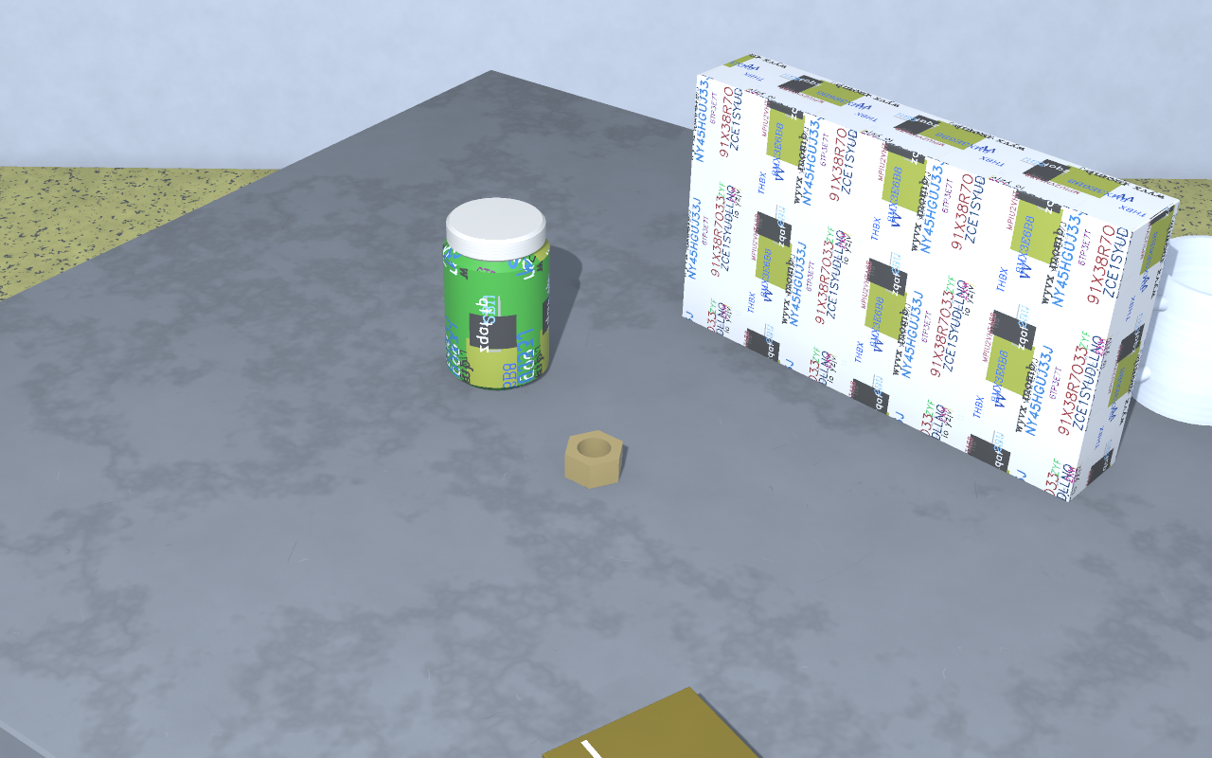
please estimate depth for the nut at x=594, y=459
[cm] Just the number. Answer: 91.1
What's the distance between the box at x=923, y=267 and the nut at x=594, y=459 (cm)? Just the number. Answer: 22.6
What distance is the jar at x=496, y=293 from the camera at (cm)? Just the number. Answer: 95.5
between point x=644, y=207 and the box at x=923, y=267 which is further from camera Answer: point x=644, y=207
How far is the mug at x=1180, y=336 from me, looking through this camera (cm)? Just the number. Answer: 96.7
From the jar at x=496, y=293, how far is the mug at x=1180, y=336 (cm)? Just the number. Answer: 42.4
